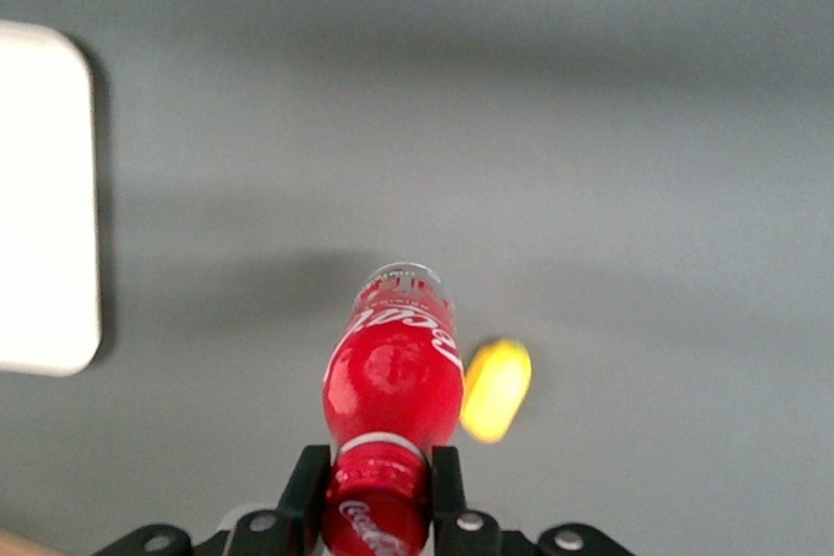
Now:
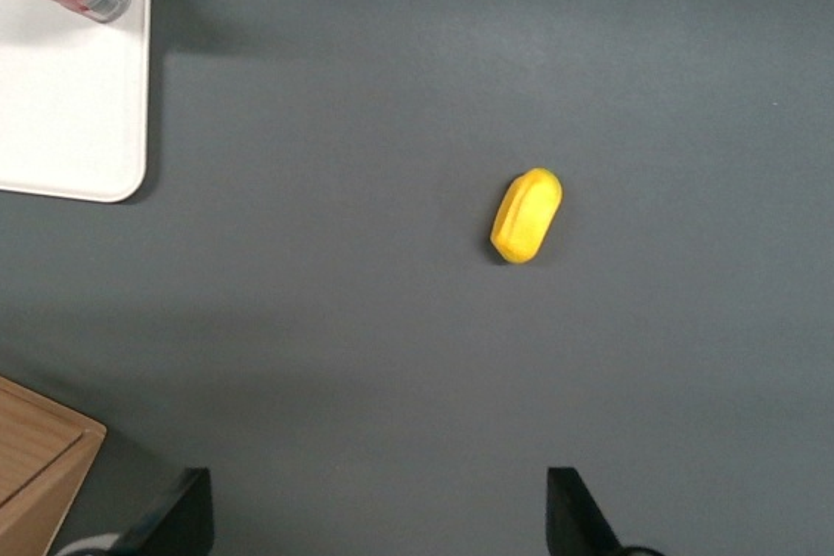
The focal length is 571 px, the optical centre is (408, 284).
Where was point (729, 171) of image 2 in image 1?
[715, 334]
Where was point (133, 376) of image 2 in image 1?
[101, 522]
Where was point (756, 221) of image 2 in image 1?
[742, 382]
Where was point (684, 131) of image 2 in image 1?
[667, 295]
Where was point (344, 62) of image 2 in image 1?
[302, 231]
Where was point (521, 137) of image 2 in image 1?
[492, 303]
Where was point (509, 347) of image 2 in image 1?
[479, 499]
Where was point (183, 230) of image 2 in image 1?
[143, 391]
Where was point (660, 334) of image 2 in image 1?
[635, 487]
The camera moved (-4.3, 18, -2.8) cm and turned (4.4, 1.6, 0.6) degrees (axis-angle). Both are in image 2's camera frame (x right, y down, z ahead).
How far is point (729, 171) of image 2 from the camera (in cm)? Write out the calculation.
In image 1: (715, 334)
Lens distortion: small
Without the rotation = (715, 334) rotated by (-4.4, -1.6, -0.6) degrees = (698, 374)
Shift in y = 374 - 171 = 203 px
Pixels from centre = 374 - 284 = 90 px
Depth = (focal length × move down - pixels from centre × move ahead) / shift = (571 × 18 - 90 × (-2.8)) / 203 = (10278 - (-252)) / 203 = 10530 / 203 = 51.9 cm
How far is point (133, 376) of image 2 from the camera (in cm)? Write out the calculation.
In image 1: (101, 522)
Lens distortion: small
Without the rotation = (101, 522) rotated by (-4.4, -1.6, -0.6) degrees = (71, 583)
Shift in y = 583 - 376 = 207 px
Pixels from centre = 583 - 284 = 299 px
Depth = (focal length × move down - pixels from centre × move ahead) / shift = (571 × 18 - 299 × (-2.8)) / 207 = (10278 - (-837.2)) / 207 = 11115.2 / 207 = 53.7 cm
